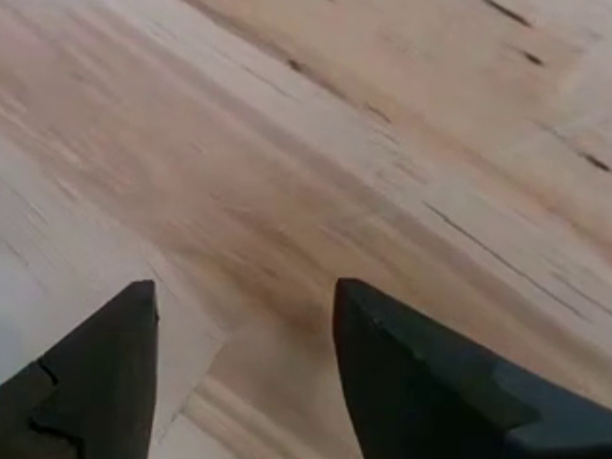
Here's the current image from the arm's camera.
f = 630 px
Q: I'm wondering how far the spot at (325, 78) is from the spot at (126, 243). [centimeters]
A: 5.1 cm
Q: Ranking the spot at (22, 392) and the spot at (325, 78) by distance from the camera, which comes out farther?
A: the spot at (325, 78)
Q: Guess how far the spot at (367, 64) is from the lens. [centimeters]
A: 11.3 cm
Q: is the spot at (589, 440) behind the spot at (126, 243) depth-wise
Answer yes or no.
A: no
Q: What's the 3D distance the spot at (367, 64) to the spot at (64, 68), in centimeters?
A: 6.0 cm
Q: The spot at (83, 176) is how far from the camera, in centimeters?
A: 12.4 cm
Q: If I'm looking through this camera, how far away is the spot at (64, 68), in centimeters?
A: 12.1 cm
